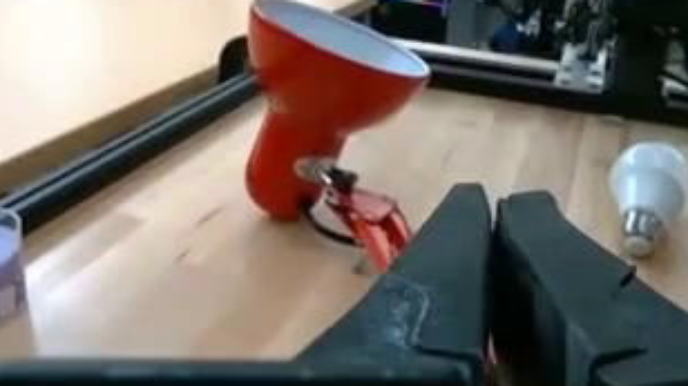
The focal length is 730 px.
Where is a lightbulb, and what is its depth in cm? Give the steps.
Pixel: (648, 172)
Opposite edges: (617, 199), (684, 199)
Span in the image = 684 - 617 = 67 px
Real span: about 4.6 cm
Distance from the camera = focal length * real span / span in the image = 730 * 4.6 / 67 = 50.1 cm
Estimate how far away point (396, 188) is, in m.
0.547
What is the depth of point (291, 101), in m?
0.429
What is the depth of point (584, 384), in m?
0.061
